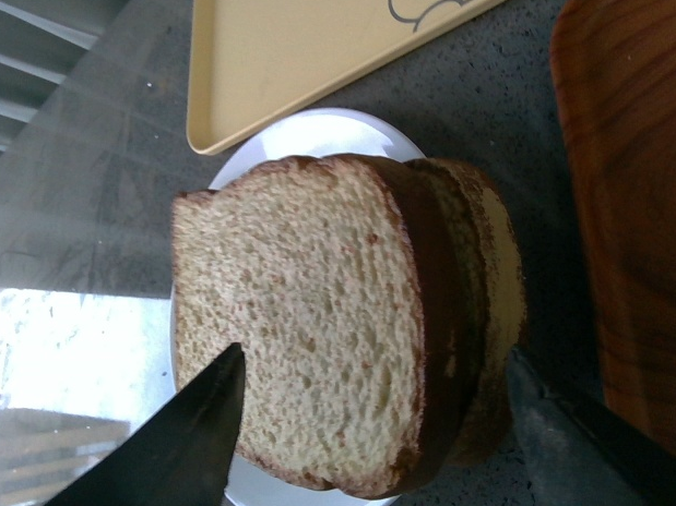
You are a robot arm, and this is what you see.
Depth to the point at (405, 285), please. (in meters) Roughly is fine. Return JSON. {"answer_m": 0.11}
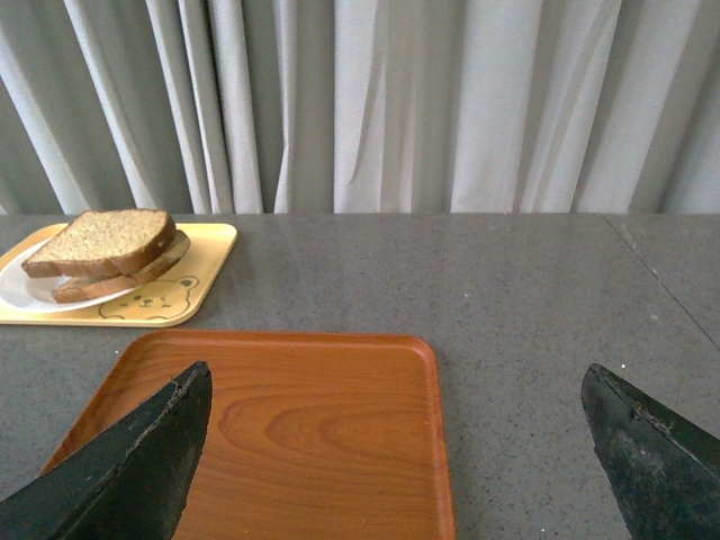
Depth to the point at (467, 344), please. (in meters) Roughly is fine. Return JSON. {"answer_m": 0.46}
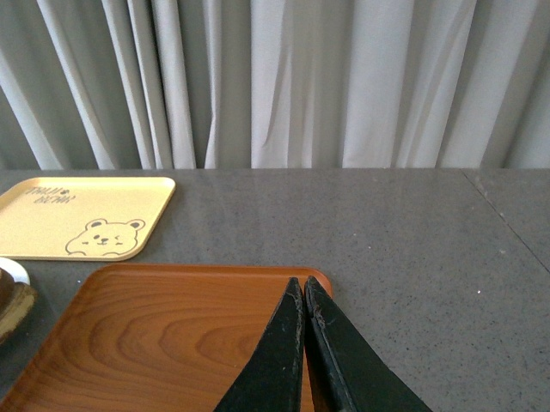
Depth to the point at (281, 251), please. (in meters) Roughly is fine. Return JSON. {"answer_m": 0.48}
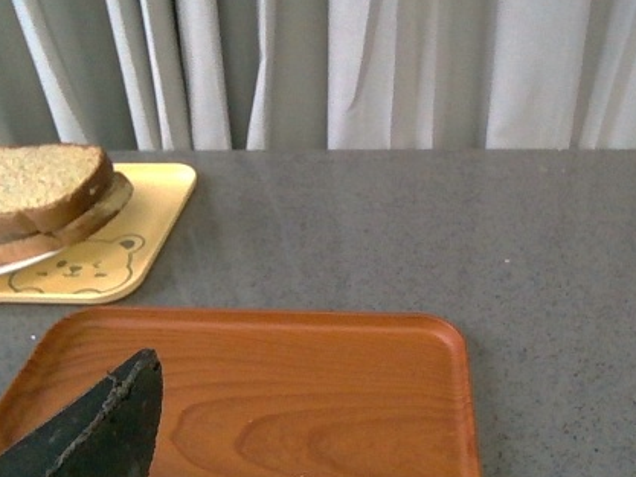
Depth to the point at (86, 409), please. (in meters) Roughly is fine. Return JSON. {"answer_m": 0.08}
